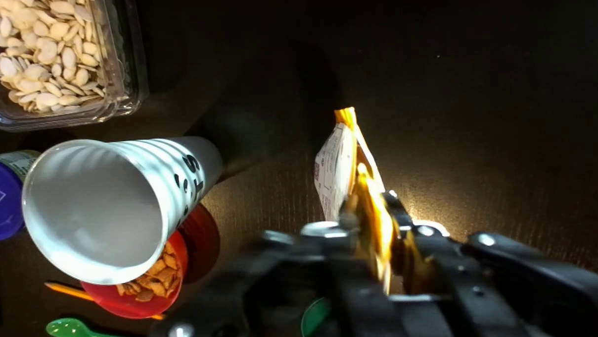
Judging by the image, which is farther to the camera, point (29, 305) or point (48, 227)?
point (29, 305)

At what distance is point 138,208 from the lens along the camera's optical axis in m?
0.31

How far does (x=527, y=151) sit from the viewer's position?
0.36 metres

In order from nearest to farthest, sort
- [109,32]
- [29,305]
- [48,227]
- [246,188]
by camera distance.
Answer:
[48,227], [109,32], [246,188], [29,305]

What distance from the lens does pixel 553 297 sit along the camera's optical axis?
0.10m

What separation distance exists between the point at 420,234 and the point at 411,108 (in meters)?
0.26

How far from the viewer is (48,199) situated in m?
0.25

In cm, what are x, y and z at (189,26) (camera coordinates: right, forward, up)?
(-11.2, 37.6, 14.6)

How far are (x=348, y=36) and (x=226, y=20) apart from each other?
12.5cm

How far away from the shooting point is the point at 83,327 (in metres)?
0.46

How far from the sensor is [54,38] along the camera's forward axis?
1.166ft

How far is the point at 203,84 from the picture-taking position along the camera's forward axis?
38.7cm

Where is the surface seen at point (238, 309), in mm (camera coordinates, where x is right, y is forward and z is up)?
(-15, 91, -35)

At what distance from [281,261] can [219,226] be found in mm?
323

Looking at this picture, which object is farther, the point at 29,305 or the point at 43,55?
the point at 29,305

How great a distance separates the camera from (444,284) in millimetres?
95

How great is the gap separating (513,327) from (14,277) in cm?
57.7

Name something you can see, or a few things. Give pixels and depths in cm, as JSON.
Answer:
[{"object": "snack", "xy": [378, 222], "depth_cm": 14.8}]
